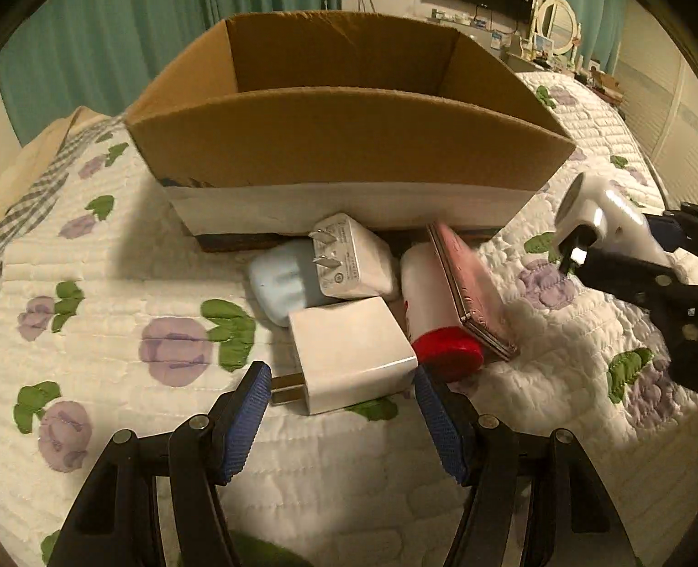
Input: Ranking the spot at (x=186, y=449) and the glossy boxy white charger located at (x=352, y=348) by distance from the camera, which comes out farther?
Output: the glossy boxy white charger located at (x=352, y=348)
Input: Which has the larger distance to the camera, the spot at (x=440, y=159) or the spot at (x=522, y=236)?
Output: the spot at (x=522, y=236)
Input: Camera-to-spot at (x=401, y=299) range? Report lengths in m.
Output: 0.159m
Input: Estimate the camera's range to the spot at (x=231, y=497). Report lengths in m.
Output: 0.082m
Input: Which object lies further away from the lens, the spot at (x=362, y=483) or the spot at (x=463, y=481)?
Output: the spot at (x=362, y=483)
